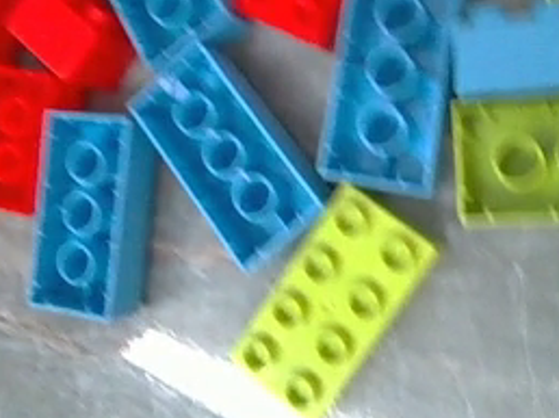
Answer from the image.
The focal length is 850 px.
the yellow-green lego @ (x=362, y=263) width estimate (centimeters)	3.2
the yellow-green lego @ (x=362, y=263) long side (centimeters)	6.2
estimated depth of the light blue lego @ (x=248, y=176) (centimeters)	25.0
